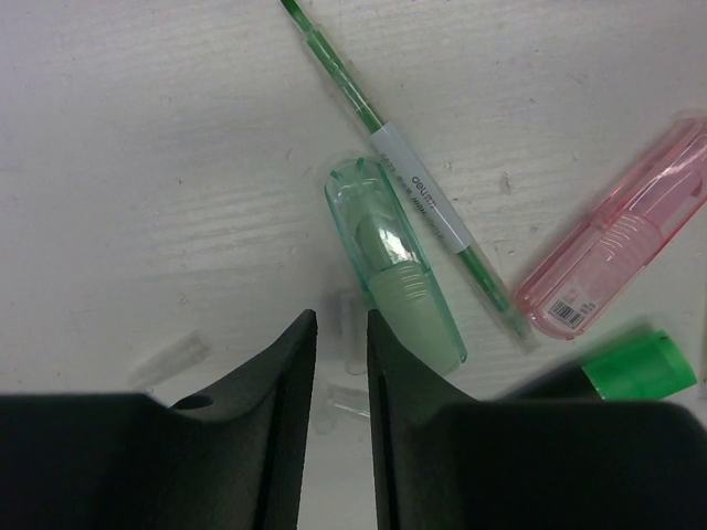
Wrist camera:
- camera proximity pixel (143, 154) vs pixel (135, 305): Pixel (143, 154)
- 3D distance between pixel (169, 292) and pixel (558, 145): 14.4 cm
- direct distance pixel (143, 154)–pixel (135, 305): 5.7 cm
